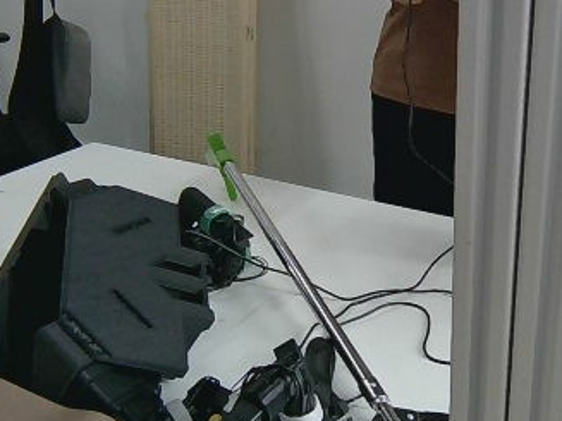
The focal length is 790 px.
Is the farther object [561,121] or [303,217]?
[303,217]

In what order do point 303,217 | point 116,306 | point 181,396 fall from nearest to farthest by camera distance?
1. point 116,306
2. point 181,396
3. point 303,217

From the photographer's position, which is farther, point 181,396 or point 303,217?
point 303,217

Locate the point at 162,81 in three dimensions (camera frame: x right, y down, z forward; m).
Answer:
(-0.391, -0.431, 2.771)

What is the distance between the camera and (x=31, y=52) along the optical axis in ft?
8.490

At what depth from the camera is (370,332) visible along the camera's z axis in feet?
3.066

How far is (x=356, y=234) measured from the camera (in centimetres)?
119.0

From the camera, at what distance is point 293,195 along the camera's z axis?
134.9 centimetres

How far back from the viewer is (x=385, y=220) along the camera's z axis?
4.031 ft

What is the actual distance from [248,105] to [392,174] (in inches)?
50.63

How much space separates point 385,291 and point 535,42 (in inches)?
29.22

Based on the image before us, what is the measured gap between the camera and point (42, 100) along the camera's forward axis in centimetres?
261.8

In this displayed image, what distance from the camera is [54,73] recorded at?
8.441ft

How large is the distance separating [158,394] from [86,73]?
6.591 ft

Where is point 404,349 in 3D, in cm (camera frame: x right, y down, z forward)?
(14.1, 15.9, 89.4)

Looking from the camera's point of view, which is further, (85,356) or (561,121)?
(85,356)

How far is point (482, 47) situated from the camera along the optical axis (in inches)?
12.37

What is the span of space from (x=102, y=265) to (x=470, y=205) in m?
0.533

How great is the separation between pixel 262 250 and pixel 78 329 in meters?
0.453

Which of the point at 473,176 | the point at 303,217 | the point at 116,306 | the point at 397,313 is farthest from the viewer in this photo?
the point at 303,217

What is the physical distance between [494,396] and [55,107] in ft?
7.902

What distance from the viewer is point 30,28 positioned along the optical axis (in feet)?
8.492

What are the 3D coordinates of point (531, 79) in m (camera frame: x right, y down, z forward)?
(0.099, -0.052, 0.307)
